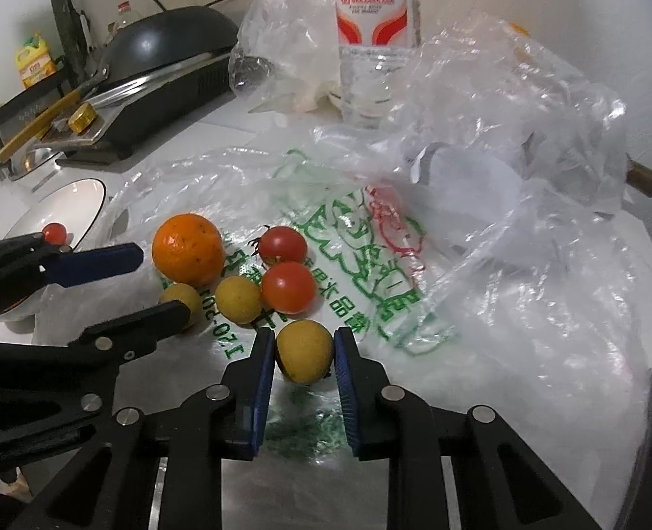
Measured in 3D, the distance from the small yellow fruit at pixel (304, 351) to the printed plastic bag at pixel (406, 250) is 8.4 centimeters.
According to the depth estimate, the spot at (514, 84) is 10.9 centimeters from the camera.
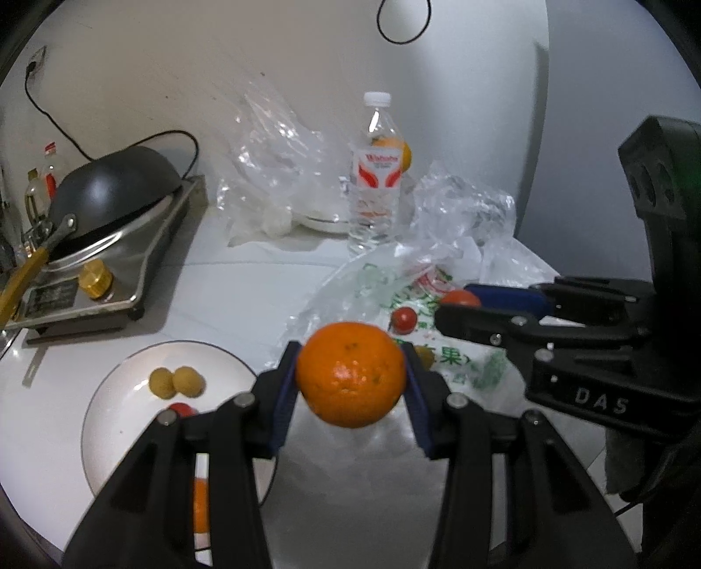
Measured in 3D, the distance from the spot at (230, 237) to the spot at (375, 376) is 38.7 centimeters.
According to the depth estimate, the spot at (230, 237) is 40.2 centimeters from the camera.
